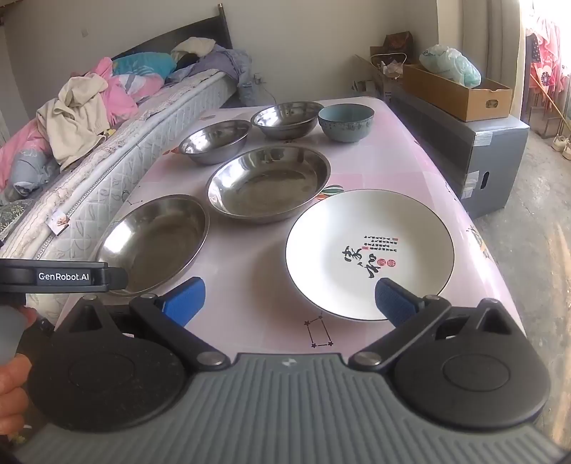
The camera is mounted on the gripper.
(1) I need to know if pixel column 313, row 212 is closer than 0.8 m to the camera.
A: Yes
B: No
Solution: A: Yes
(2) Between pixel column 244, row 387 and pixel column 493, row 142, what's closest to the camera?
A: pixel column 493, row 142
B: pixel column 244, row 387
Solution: B: pixel column 244, row 387
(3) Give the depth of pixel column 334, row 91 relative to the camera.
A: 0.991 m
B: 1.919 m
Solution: B: 1.919 m
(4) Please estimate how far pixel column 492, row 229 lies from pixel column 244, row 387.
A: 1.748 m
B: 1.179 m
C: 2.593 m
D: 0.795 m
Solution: B: 1.179 m
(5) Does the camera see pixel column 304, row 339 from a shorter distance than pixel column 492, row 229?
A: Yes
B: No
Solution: A: Yes
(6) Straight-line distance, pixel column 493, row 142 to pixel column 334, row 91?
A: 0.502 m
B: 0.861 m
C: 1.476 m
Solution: C: 1.476 m
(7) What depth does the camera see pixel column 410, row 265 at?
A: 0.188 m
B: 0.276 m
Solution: B: 0.276 m
